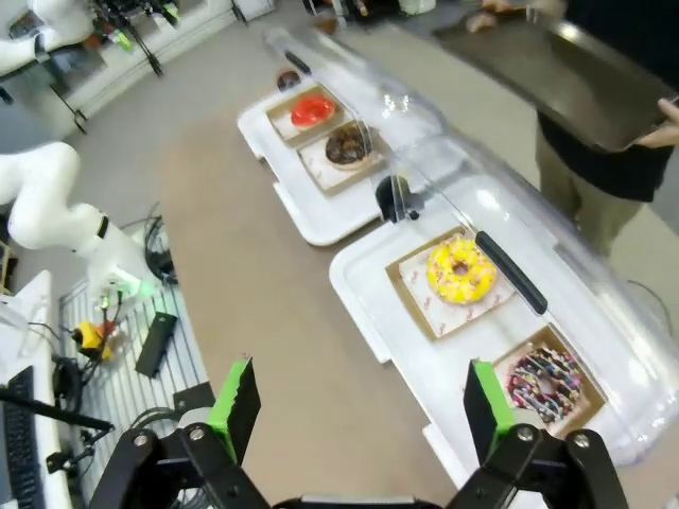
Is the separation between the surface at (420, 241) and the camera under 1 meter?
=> Yes
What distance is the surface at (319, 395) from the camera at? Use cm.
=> 50.0 centimeters
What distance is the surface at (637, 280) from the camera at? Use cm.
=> 127.2 centimeters
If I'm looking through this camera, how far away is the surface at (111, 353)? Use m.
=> 0.812 meters
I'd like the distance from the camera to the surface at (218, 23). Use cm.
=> 336.4 centimeters
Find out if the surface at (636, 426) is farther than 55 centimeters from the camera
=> No
